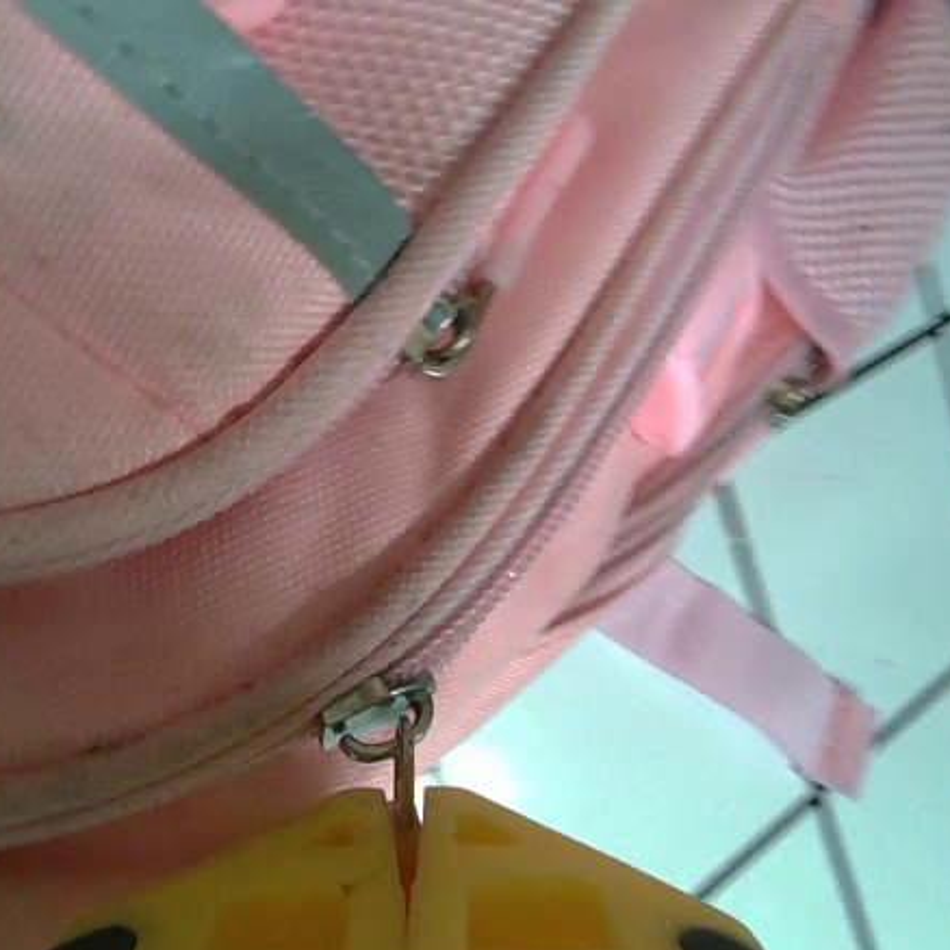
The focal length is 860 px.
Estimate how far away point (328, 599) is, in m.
0.12
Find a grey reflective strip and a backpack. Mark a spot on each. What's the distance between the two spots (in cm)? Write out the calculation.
Grey reflective strip: at (168, 55), depth ≈ 9.3 cm
Backpack: at (207, 384), depth ≈ 10.3 cm
Gap across the image ≈ 3.5 cm
Depth gap = 10.3 − 9.3 = 1.0 cm
Straight-line distance = √(gap across the image² + depth gap²) = √(3.5² + 1.0²) = 3.6 cm
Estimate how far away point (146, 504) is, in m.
0.10
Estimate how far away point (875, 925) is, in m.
0.24
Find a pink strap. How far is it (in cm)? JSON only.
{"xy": [675, 619], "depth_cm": 20.8}
